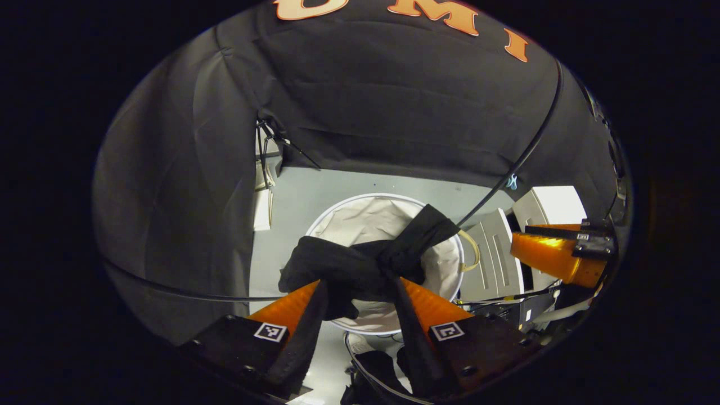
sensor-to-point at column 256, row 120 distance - 29 in
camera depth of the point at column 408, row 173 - 46 in
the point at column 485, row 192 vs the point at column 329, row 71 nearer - the point at column 329, row 71
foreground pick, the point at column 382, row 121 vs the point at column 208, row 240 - the point at column 208, row 240
